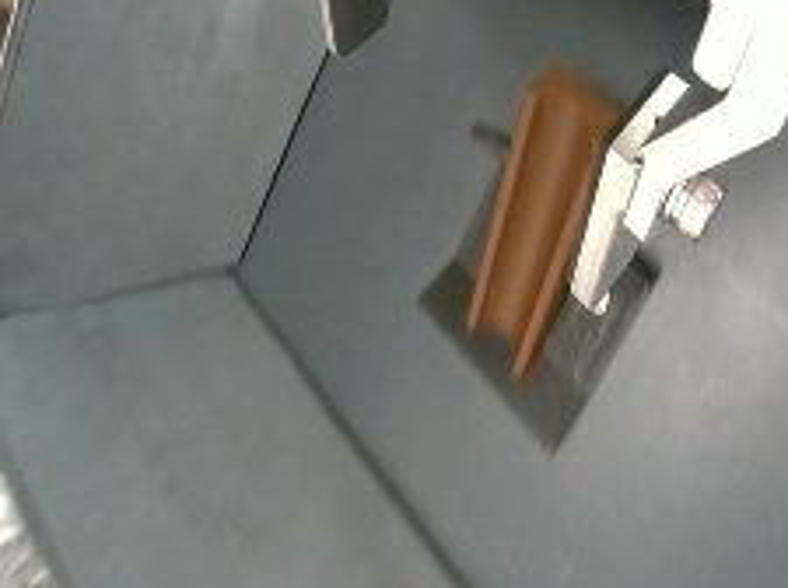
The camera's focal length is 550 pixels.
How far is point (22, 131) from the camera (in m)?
0.43
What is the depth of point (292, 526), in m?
0.42
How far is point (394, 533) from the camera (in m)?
0.42
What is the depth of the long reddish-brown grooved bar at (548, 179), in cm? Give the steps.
Actual span ≈ 15.5 cm
Edges: (500, 337), (579, 79)
Span in pixels = sqrt((579 - 500)^2 + (337 - 79)^2) = 270 px
Distance from the camera = focal length * actual span / span in pixels = 550 * 15.5 / 270 = 31.6 cm
